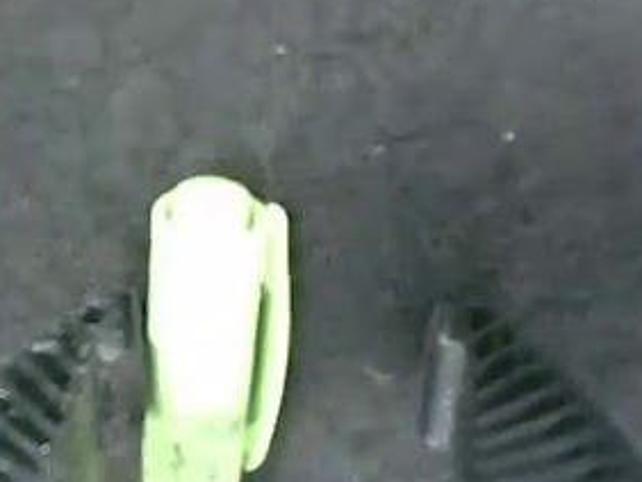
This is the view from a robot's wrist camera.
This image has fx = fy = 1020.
What distance separates the green pen at (215, 342) from the camera (centimeters)? Just the number.
Answer:
12.0
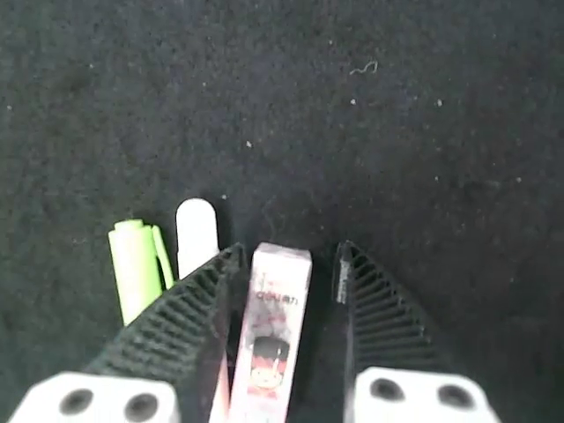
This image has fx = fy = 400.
What distance separates the pink-and-white rectangular box at (272, 335) from the camera (centimeters)? Just the number.
Answer:
12.1
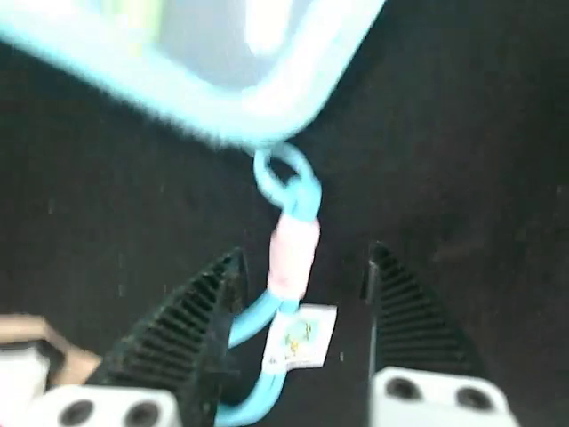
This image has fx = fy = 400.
What distance separates the pink sleeve at (293, 253) from the camera (centimeters)? Just the number.
Answer:
14.3
